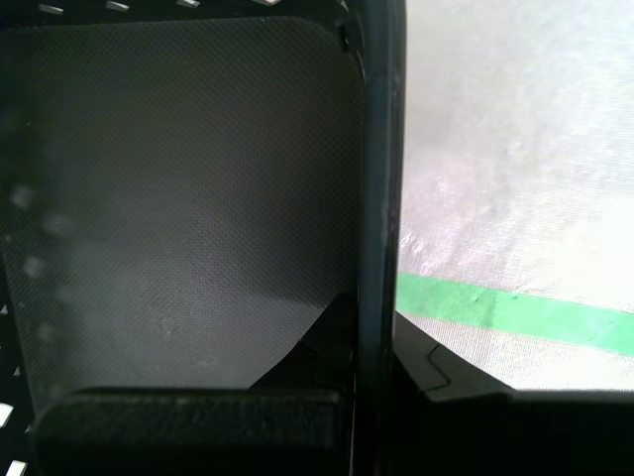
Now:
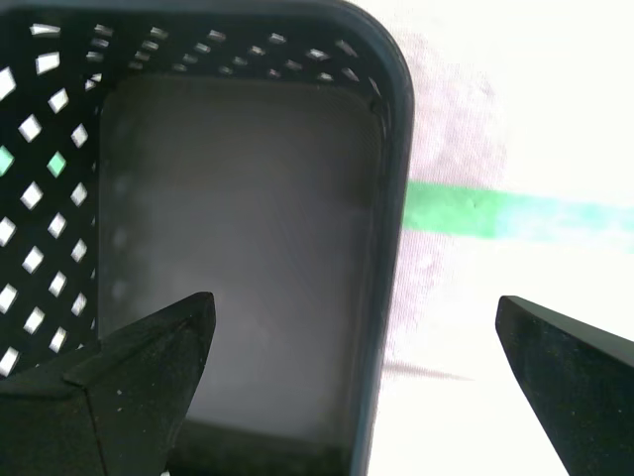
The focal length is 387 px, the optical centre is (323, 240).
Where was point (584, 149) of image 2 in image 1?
[569, 261]
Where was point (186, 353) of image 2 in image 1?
on the gripper
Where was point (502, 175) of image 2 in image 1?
[502, 277]
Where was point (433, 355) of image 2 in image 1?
hidden
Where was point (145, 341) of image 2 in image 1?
on the gripper
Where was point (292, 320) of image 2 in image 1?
hidden
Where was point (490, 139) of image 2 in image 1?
[493, 248]
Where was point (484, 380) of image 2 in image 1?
hidden
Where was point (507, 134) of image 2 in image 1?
[507, 245]
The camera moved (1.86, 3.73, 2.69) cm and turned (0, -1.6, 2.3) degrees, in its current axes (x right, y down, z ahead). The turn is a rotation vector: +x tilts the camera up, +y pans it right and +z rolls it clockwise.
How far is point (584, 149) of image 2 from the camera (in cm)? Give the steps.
Match in image 1: (569, 261)
Lens distortion: small
Corrected for the turn = (569, 261) rotated by (0, 1.6, -2.3) degrees = (585, 251)
Parallax in y = 251 - 149 = 102 px
Pixels from centre = 251 - 240 = 11 px
Depth = (focal length · move down - pixels from centre · move ahead) / parallax = (387 · 3.73 - 11 · 2.69) / 102 = (1443.51 - 29.59) / 102 = 1413.92 / 102 = 13.9 cm
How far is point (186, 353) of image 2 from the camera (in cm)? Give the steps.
Match in image 1: it moves with the camera, so can't triangulate
Depth by eye ≈ 8.9 cm
